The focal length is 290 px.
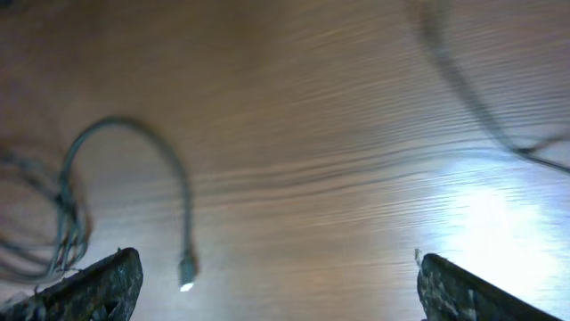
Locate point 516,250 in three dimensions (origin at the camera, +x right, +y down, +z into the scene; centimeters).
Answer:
(16.6, 6.4, 20.3)

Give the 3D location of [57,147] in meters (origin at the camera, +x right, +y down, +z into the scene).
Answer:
(-0.190, -0.010, 0.241)

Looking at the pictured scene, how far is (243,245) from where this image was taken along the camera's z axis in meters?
0.245

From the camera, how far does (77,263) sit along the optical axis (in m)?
0.293

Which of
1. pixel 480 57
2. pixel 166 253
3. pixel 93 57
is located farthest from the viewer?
pixel 166 253

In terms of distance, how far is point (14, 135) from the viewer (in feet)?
0.802

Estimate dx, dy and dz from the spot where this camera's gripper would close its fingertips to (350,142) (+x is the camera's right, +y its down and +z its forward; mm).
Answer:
(46, -46, 100)

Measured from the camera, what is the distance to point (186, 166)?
0.738ft

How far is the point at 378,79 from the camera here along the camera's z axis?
177 millimetres

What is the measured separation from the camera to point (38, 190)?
26.4 cm

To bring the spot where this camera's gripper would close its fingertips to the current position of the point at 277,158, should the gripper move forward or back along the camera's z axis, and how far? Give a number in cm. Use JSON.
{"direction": "forward", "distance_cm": 11.4}

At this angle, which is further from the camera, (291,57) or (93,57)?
(93,57)

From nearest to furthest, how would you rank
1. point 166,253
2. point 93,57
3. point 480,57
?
1. point 480,57
2. point 93,57
3. point 166,253

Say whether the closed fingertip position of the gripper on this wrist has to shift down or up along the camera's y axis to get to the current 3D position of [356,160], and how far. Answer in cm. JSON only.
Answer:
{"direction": "up", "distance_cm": 3.4}

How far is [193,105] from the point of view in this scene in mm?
205

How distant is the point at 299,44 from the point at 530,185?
173 mm

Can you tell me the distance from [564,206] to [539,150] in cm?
4.5

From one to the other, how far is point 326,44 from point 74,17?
0.567 feet

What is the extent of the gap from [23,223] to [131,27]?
0.237 m

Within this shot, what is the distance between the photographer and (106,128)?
22.5 cm

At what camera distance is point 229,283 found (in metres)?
0.265

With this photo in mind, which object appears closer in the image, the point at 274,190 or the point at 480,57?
the point at 480,57

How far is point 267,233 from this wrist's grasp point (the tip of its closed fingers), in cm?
14.3

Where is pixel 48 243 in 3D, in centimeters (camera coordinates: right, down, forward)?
(-23.7, 8.5, 28.9)

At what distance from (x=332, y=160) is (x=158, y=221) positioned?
161mm
